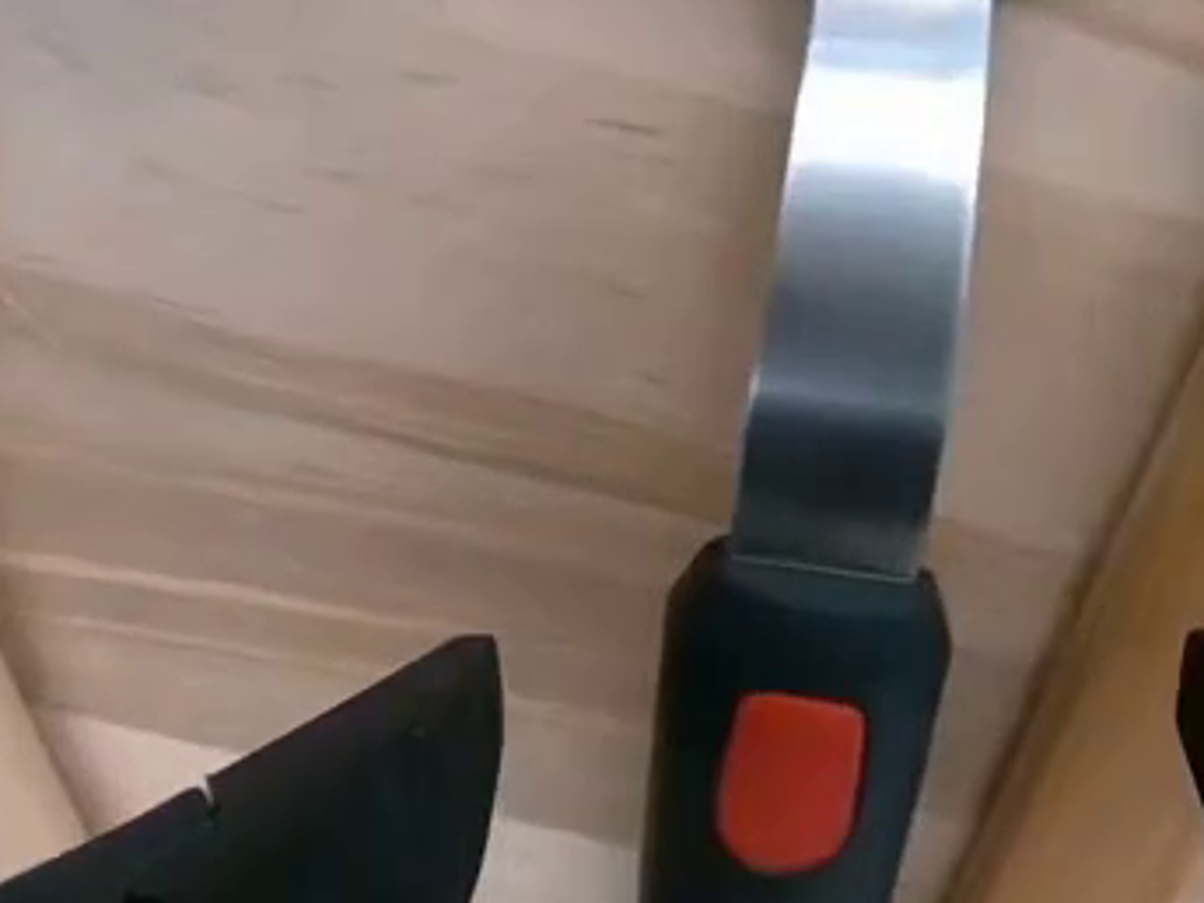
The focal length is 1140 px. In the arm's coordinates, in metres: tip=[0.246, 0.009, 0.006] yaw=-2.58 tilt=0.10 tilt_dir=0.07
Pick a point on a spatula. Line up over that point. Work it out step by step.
Spatula: at (838, 551)
Spot straight below the gripper: (861, 671)
Gap right in the picture ≈ -0.003 m
Gap up in the picture ≈ 0.012 m
Picture right, in the arm's axes = (cos(yaw), sin(yaw)) = (cos(-2.58), sin(-2.58)) = (-0.846, -0.533)
Picture up, in the arm's axes = (-sin(yaw), cos(yaw)) = (0.533, -0.846)
Move = gap right · picture right + gap up · picture up = -0.003 · (-0.846, -0.533) + 0.012 · (0.533, -0.846) = (0.009, -0.009) m
New position = tip + move = (0.246, 0.009) + (0.009, -0.009) = (0.255, 0.000) m
Distance to move = √(0.009² + (-0.009)²) = 0.013 m
Lined up before the move (within 0.02 m)? 0.013 < 0.02, so yes
